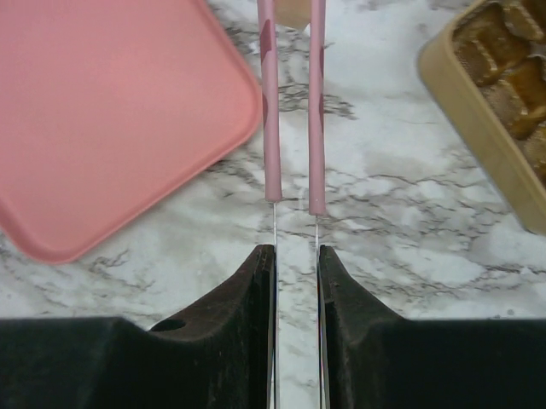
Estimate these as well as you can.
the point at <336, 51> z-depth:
276 millimetres
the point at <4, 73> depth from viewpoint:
294 millimetres
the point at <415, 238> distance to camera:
288 millimetres
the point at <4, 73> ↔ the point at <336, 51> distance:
247 millimetres
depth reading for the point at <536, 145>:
262 millimetres
